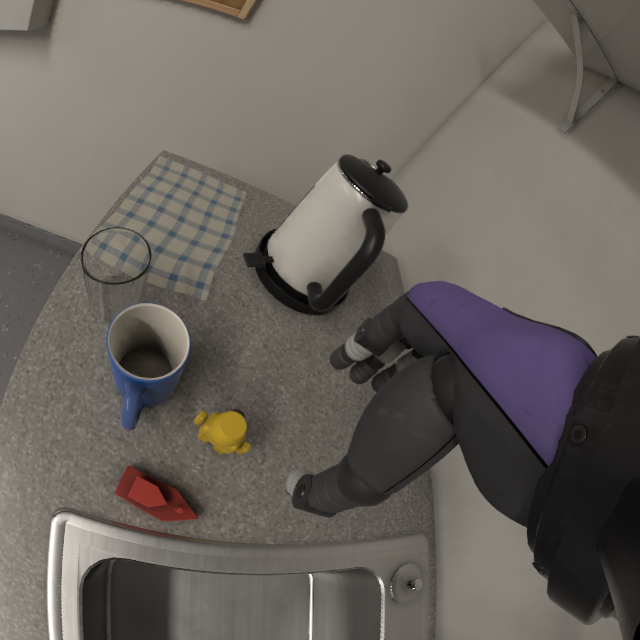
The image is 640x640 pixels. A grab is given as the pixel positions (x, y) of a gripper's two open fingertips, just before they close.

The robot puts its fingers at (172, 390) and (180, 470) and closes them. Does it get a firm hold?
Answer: No

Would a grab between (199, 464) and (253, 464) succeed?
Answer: No

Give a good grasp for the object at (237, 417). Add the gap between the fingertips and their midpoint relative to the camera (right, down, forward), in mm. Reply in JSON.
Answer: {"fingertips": [[222, 459], [226, 404]], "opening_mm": 57, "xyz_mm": [-94, 109, 276]}

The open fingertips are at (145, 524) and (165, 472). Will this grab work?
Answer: Yes

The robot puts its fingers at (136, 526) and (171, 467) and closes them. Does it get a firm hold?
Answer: Yes

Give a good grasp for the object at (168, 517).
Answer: [[147, 524], [169, 475]]

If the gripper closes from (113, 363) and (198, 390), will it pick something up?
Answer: No

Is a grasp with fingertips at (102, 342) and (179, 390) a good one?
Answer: Yes

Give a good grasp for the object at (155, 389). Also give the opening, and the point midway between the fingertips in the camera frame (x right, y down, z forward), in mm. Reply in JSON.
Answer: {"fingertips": [[105, 374], [192, 359]], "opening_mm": 90, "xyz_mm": [-161, 45, 257]}

